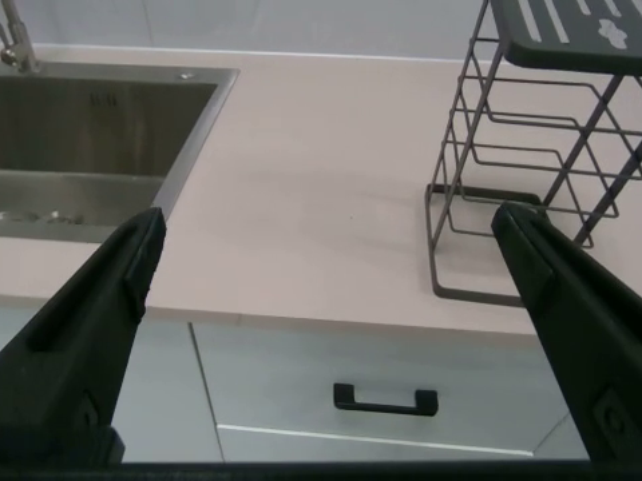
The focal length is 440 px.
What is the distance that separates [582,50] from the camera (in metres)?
0.234

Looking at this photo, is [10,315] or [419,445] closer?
[10,315]

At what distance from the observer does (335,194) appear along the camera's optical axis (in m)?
0.437

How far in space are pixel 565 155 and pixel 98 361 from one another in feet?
1.834

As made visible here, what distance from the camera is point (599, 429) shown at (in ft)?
0.280

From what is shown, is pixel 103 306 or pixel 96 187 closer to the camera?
pixel 103 306

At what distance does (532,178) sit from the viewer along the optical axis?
0.479 meters

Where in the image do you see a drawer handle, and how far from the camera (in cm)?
[385,406], 40.9 cm

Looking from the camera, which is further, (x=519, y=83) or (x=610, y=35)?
(x=519, y=83)

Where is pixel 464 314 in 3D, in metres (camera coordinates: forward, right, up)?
(0.329, 0.106, -0.055)

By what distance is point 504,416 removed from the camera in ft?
1.442

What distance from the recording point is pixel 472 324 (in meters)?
0.323

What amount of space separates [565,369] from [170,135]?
67.3 centimetres

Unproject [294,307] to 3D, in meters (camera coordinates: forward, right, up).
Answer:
(0.323, -0.020, -0.050)

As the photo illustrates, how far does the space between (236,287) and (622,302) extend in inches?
10.93

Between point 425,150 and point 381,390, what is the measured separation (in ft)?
0.906

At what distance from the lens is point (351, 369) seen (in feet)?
1.265

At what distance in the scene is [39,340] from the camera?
7.7 centimetres
